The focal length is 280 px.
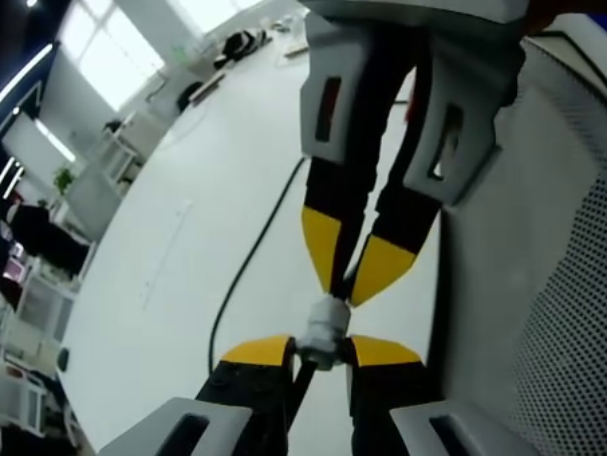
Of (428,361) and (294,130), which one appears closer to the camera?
(428,361)

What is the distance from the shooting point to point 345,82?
9.8cm

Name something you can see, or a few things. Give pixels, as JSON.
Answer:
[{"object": "white cable gland", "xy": [320, 321]}]

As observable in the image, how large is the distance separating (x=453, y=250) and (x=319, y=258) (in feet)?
0.777

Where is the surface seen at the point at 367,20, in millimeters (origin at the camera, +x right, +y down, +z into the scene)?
(23, -75, 80)

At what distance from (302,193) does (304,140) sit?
1.196 ft

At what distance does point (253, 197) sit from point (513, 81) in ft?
1.684

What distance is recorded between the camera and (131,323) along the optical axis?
54.6cm

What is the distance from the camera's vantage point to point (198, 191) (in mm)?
685

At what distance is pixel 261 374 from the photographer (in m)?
0.079

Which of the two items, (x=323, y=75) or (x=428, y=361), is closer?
(x=323, y=75)

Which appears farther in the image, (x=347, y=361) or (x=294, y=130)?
(x=294, y=130)

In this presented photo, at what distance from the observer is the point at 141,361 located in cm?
46.6

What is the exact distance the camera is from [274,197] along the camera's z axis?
1.689 ft

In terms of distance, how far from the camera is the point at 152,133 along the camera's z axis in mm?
2928

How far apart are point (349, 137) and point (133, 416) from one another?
2.053ft

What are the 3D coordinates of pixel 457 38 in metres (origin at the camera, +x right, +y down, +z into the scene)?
(0.048, -0.059, 0.065)

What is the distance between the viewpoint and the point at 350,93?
3.88 inches
